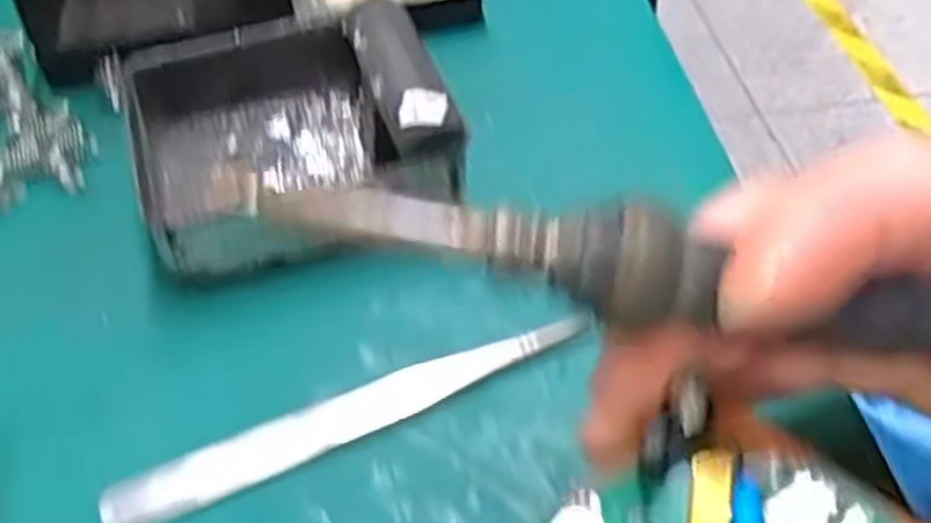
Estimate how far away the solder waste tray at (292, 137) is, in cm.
27.9
